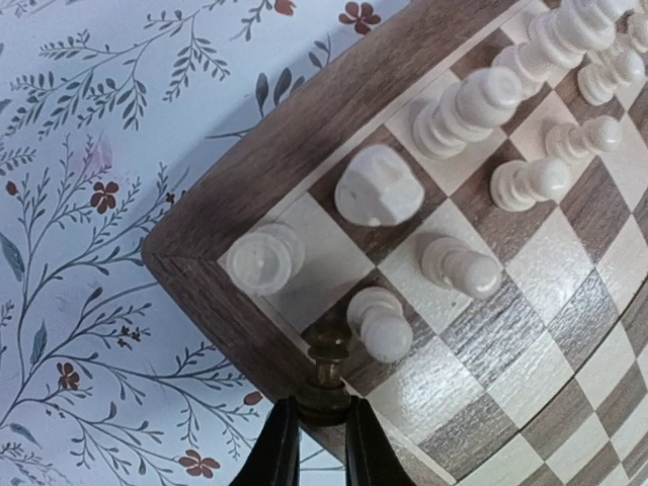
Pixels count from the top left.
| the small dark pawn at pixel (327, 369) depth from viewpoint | 84 mm. |
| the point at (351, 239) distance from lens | 100 mm. |
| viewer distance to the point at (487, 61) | 97 mm. |
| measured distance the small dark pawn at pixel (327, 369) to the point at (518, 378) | 73 mm. |
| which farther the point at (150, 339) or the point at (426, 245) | The point at (150, 339). |
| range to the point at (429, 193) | 99 mm. |
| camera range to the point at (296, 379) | 101 mm. |
